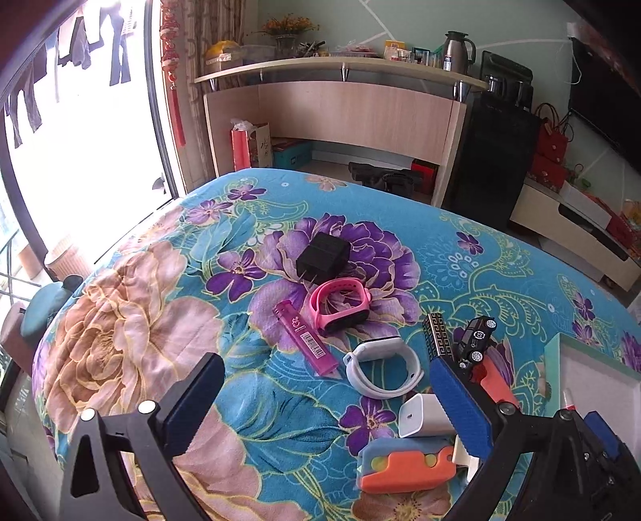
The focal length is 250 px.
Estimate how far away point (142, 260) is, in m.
0.256
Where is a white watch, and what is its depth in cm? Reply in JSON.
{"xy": [379, 348], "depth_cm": 17.6}
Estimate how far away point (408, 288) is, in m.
0.257
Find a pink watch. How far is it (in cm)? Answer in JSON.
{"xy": [355, 315], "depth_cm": 21.6}
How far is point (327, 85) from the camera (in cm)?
106.7
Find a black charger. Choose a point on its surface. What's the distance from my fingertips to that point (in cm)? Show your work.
Where the fingertips would meet: pixel (324, 346), depth ~ 13.1 cm
Black charger: pixel (323, 259), depth ~ 24.9 cm
Ahead = object depth - fingertip depth = 24.9 - 13.1 = 11.8 cm
Right of the fingertips ~ -0.1 cm
Down from the fingertips ~ -5.8 cm
Distance = sqrt(ahead**2 + right**2 + down**2) = sqrt(11.8**2 + (-0.1)**2 + (-5.8)**2) = 13.1 cm
